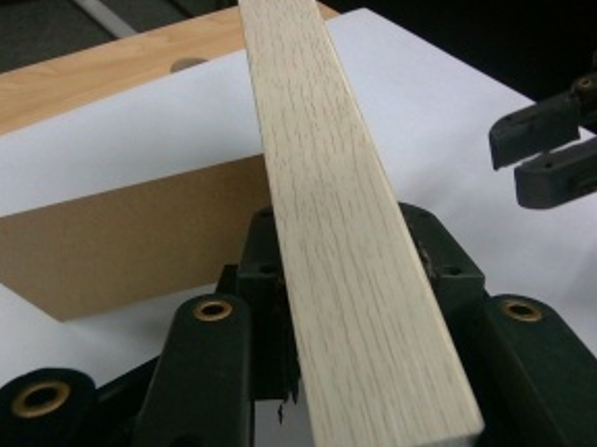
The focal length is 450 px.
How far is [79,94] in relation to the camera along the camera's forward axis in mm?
392

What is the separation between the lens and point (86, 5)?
1.618 metres

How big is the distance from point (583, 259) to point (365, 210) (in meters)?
0.336

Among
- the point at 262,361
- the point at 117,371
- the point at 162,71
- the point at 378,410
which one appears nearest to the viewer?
the point at 378,410

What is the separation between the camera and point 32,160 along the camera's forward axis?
0.310m

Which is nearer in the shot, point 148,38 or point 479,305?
point 479,305

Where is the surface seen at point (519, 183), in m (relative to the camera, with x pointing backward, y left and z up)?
(-0.187, -0.092, 0.017)

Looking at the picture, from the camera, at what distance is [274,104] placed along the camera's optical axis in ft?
0.344

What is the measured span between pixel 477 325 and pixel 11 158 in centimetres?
33.1

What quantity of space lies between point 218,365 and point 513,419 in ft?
0.135

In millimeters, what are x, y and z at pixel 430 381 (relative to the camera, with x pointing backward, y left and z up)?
(-62, -18, -22)

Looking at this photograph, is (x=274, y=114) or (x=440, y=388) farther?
(x=274, y=114)

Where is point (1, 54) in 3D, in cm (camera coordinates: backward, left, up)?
(-139.5, 92.7, 52.7)

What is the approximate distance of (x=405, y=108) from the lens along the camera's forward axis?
0.437 meters

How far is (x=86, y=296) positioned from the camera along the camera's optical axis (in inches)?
9.43

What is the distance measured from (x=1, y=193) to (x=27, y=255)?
0.274 feet

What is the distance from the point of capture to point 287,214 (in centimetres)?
8.3

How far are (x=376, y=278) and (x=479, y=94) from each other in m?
0.475

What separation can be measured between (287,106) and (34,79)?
0.383 meters

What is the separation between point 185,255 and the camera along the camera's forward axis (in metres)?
0.234

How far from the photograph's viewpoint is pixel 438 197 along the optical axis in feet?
1.186

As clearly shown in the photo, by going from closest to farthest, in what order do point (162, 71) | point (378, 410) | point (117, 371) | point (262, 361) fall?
1. point (378, 410)
2. point (262, 361)
3. point (117, 371)
4. point (162, 71)

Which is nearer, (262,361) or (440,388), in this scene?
(440,388)
